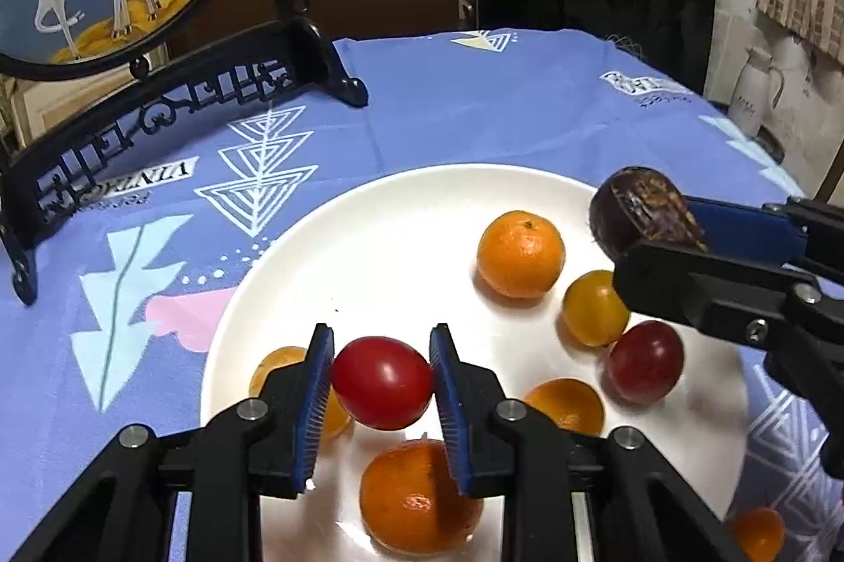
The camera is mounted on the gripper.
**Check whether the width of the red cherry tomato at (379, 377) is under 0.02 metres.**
No.

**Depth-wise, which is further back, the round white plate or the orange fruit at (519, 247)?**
It would be the round white plate.

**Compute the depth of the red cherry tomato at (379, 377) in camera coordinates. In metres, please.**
I'd estimate 0.105 metres.

